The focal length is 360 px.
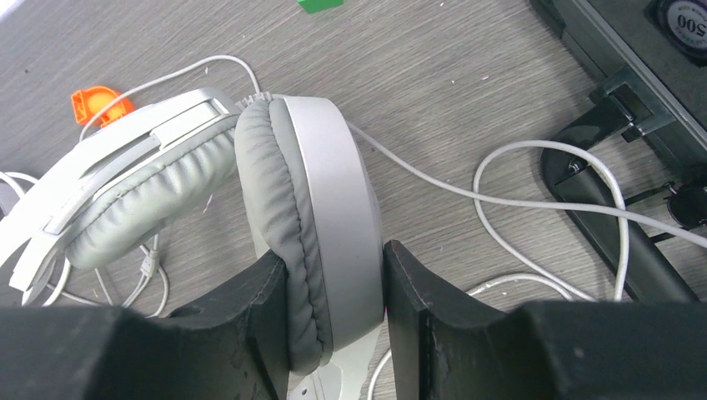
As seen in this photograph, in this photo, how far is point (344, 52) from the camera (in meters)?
0.288

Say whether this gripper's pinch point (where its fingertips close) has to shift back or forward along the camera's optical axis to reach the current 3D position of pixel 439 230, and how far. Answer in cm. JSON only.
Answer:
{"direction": "forward", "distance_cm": 11.3}

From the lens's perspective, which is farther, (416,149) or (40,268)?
(416,149)

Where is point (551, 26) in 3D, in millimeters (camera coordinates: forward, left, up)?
(223, -126, 111)

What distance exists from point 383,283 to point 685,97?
174 mm

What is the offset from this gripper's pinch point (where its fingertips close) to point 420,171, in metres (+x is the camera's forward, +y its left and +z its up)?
(0.118, -0.056, 0.043)

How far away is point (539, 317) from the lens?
34 mm

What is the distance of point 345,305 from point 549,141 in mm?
173

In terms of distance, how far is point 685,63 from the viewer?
17.1 centimetres

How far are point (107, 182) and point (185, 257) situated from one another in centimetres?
21.5

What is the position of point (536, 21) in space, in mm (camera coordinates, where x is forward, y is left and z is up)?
(239, -126, 123)

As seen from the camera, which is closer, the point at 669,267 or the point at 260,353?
the point at 260,353

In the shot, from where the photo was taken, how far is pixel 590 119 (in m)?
0.197

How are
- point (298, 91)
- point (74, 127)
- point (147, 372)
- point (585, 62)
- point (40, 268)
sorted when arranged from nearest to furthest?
point (147, 372) → point (40, 268) → point (585, 62) → point (298, 91) → point (74, 127)

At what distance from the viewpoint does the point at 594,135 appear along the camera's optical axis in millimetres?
198

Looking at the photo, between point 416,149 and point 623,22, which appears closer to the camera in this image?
point 623,22

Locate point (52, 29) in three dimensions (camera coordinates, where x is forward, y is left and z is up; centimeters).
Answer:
(41.9, 34.8, 20.5)

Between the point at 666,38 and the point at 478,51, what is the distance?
105 mm

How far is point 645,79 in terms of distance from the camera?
0.177 m

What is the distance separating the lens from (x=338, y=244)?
0.377 ft

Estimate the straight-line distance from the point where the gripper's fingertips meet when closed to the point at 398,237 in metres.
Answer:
0.130

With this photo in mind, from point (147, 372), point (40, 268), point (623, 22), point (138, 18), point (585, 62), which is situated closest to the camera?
point (147, 372)

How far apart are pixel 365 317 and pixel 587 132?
0.556 feet

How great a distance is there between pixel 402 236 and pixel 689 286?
0.556 feet

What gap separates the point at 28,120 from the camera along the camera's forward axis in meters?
0.435

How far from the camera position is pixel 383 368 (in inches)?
10.90

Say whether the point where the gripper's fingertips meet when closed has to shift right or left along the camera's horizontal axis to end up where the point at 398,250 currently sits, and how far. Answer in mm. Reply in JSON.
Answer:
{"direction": "right", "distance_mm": 21}
